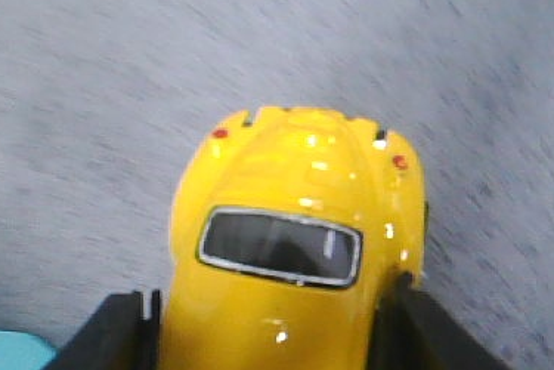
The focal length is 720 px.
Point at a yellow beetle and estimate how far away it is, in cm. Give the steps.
Position in the image: (296, 228)
Opposite edges: (165, 327), (369, 350)
Span in pixels = √((369 − 165)² + (350 − 327)²) = 205 px
Real span ≈ 3.3 cm
Distance = focal length × real span ÷ span in pixels = 720 × 3.3 ÷ 205 = 11.6 cm
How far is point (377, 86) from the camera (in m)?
0.284
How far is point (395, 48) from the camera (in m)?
0.282
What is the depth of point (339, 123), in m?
0.129
